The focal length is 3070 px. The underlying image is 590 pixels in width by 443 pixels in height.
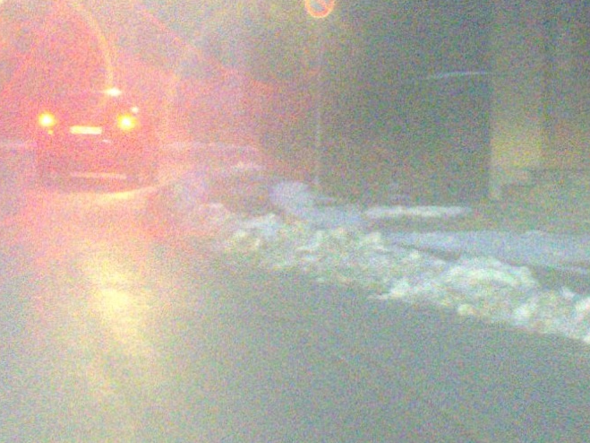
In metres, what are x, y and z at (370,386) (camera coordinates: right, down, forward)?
(0.39, 0.86, 16.10)

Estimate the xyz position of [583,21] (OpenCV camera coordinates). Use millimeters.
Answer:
(3015, -2076, 32101)

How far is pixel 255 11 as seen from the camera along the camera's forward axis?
117ft

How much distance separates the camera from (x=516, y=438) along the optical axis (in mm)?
14070

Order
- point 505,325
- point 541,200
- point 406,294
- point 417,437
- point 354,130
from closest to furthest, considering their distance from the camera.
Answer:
point 417,437
point 505,325
point 406,294
point 541,200
point 354,130

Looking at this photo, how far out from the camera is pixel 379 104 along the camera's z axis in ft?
118

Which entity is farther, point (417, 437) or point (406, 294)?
point (406, 294)

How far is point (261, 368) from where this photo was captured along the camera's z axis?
17.7 m

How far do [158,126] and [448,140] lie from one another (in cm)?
1324

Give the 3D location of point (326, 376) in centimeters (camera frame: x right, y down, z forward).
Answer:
(17, 85, 1708)

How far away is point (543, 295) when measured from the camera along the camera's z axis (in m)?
21.6

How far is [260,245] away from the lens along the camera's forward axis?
2751 centimetres

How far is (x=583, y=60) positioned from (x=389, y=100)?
4367mm

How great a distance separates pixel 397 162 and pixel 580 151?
14.7 ft

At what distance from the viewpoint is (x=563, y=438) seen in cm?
1403

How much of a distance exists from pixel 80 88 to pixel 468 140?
13.7 m

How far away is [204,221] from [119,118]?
17337mm

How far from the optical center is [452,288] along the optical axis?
23.1m

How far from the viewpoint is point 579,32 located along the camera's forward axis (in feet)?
105

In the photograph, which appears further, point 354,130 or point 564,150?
point 354,130

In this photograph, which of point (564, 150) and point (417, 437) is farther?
point (564, 150)

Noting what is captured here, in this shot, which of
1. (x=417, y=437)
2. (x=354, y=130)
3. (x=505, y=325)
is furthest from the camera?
(x=354, y=130)

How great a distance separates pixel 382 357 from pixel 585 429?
3.94m
